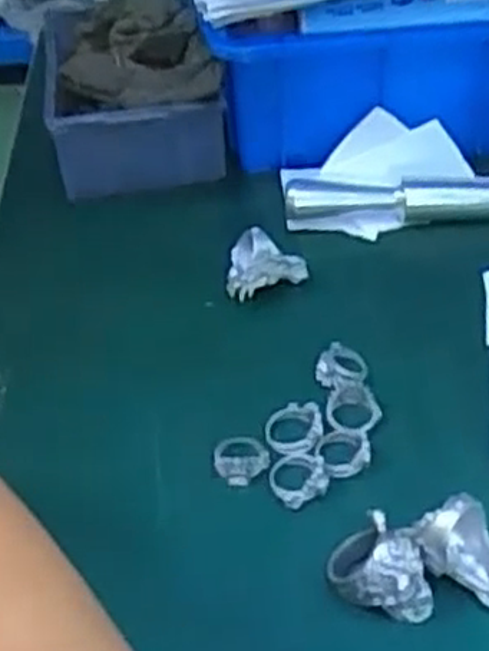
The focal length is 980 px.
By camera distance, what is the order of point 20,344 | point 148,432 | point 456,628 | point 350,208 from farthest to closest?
point 350,208 > point 20,344 > point 148,432 > point 456,628

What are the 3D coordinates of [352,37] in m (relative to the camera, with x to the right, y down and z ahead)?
(0.056, -0.149, 0.502)

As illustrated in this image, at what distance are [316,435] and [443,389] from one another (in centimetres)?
5.9

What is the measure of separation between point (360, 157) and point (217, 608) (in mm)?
260

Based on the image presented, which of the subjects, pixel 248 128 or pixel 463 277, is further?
pixel 248 128

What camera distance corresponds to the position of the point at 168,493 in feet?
1.286

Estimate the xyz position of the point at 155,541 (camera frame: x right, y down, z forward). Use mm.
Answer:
(-34, 83, 385)

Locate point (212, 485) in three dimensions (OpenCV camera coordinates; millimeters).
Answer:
(-12, 63, 393)

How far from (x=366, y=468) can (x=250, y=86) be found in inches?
8.84

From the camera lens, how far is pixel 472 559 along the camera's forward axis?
34.8 cm

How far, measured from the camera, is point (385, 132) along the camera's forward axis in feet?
1.729

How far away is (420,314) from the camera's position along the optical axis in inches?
18.12

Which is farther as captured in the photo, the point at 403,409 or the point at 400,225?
the point at 400,225

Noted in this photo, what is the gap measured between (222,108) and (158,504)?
22.6 centimetres

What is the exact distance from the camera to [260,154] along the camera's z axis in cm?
54.4

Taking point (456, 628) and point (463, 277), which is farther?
point (463, 277)

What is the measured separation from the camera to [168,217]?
0.532 metres

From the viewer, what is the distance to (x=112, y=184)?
53.8 centimetres

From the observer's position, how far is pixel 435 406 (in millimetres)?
410

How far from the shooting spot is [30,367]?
0.450 meters

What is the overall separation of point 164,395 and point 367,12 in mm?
225

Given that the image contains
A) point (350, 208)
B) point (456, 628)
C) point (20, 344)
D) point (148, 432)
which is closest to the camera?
point (456, 628)

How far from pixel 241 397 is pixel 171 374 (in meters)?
0.038
